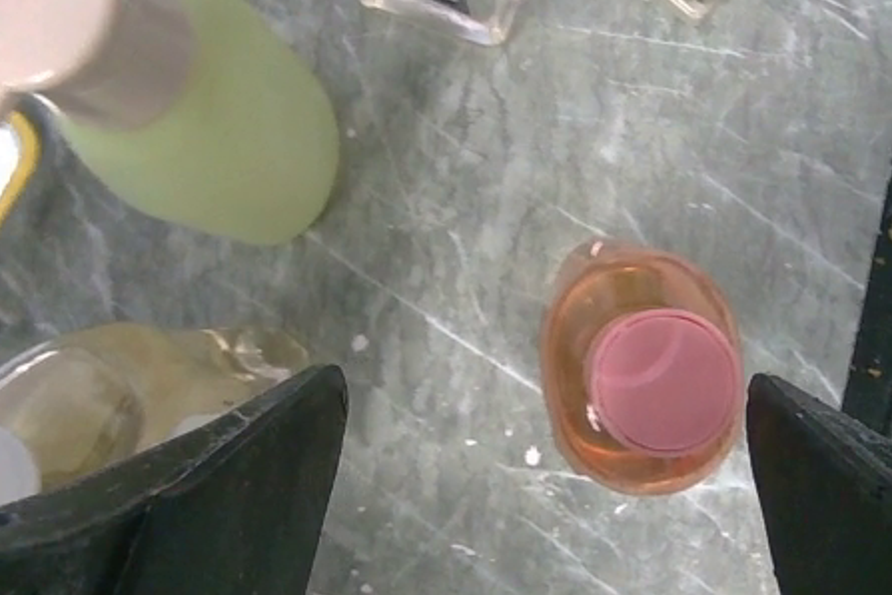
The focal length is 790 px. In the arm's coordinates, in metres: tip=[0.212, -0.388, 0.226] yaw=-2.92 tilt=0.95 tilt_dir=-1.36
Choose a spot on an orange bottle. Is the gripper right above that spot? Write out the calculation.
Orange bottle: at (639, 338)
Going straight down, the gripper lands at: (556, 380)
Gap right in the image ≈ 0.017 m
Gap up in the image ≈ 0.010 m
Image right, in the arm's axes = (cos(yaw), sin(yaw)) = (cos(-2.92), sin(-2.92)) = (-0.976, -0.220)
Image up, in the arm's axes = (-sin(yaw), cos(yaw)) = (0.220, -0.976)
Move = gap right * image right + gap up * image up = 0.017 * (-0.976, -0.220) + 0.010 * (0.220, -0.976) = (-0.014, -0.013) m
New position = tip + move = (0.212, -0.388) + (-0.014, -0.013) = (0.198, -0.401) m
Length of the move = sqrt((-0.014)^2 + (-0.013)^2) = 0.019 m
Lined up (within 0.02 m)? 0.019 < 0.02, so yes
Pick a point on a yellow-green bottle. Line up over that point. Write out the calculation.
Yellow-green bottle: at (182, 98)
Going straight down, the gripper lands at: (556, 380)
Gap right in the image ≈ -0.109 m
Gap up in the image ≈ 0.081 m
Image right, in the arm's axes = (cos(yaw), sin(yaw)) = (cos(-2.92), sin(-2.92)) = (-0.976, -0.220)
Image up, in the arm's axes = (-sin(yaw), cos(yaw)) = (0.220, -0.976)
Move = gap right * image right + gap up * image up = -0.109 * (-0.976, -0.220) + 0.081 * (0.220, -0.976) = (0.124, -0.055) m
New position = tip + move = (0.212, -0.388) + (0.124, -0.055) = (0.336, -0.443) m
Length of the move = sqrt(0.124^2 + (-0.055)^2) = 0.136 m
Lined up before moving (within 0.02 m)? 0.136 >= 0.02, so no
